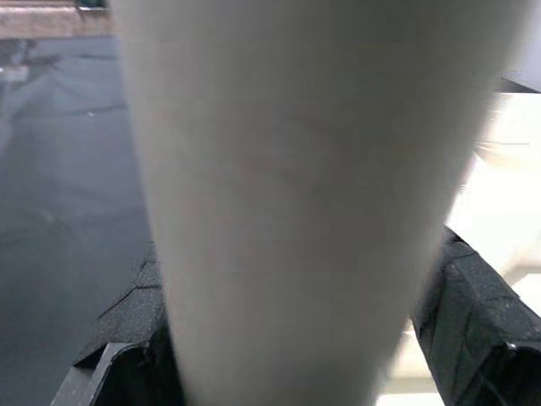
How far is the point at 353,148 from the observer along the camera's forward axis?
4.1 centimetres

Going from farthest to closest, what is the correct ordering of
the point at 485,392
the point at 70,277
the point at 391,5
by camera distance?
the point at 70,277 > the point at 485,392 > the point at 391,5

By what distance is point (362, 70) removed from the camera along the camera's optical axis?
0.122ft

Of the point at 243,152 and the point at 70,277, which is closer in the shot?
the point at 243,152

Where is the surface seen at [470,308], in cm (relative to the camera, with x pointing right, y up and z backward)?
(3.6, -1.9, -6.3)

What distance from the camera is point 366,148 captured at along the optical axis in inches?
1.62

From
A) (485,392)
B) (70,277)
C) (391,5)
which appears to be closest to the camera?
(391,5)

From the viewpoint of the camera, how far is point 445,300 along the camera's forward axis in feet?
0.23

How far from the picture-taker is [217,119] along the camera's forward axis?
0.134 ft

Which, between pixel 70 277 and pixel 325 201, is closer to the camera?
pixel 325 201

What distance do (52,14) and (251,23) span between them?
1101 mm

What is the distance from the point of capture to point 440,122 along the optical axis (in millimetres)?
44

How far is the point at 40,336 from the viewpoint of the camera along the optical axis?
168mm

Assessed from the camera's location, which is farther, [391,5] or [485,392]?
[485,392]

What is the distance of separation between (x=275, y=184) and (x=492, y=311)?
4.7cm

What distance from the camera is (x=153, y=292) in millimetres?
68

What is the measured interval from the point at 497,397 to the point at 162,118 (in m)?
0.07

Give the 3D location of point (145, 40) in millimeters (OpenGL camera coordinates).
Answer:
(-15, 19, -41)

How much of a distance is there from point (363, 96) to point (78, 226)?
23.2 centimetres

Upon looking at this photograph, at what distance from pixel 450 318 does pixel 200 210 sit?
0.05 m

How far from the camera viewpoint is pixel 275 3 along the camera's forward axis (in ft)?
0.11

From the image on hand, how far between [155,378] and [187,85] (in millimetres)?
49

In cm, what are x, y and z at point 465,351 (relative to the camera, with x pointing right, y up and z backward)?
(3.6, -2.7, -6.5)
